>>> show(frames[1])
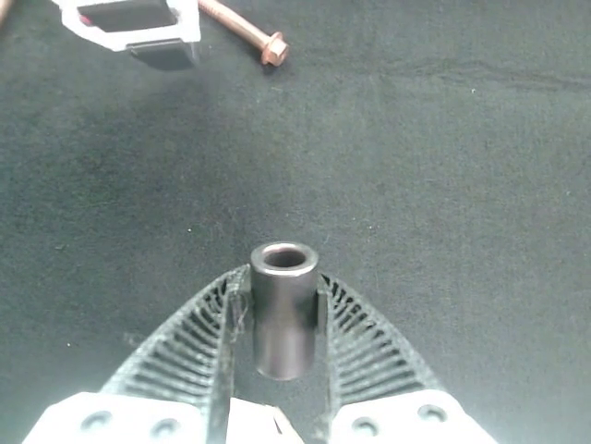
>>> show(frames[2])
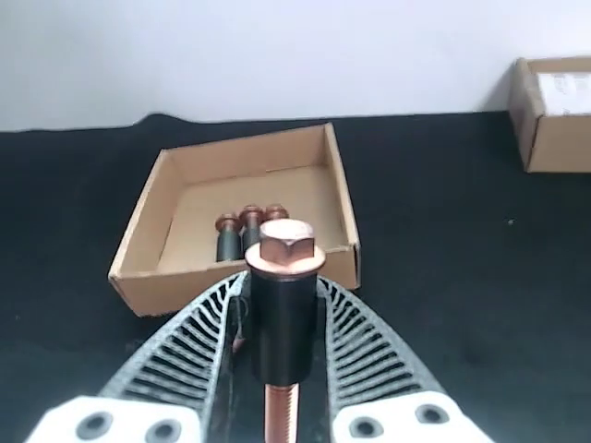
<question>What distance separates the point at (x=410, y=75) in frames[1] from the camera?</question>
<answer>272 millimetres.</answer>
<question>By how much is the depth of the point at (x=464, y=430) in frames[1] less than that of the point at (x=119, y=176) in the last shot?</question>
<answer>357 millimetres.</answer>
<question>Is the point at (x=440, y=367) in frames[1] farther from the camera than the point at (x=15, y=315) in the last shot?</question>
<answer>No.</answer>
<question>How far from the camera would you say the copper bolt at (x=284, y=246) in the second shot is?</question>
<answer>113 millimetres.</answer>
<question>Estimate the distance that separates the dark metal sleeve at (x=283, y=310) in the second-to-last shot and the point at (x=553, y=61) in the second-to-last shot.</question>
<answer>283 millimetres.</answer>
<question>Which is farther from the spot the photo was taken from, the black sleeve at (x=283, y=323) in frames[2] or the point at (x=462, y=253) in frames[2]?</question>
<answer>The point at (x=462, y=253) in frames[2].</answer>
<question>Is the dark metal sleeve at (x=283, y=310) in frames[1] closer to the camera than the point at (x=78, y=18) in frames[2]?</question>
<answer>Yes.</answer>
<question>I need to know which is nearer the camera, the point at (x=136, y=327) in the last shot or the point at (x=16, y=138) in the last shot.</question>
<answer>The point at (x=136, y=327) in the last shot.</answer>
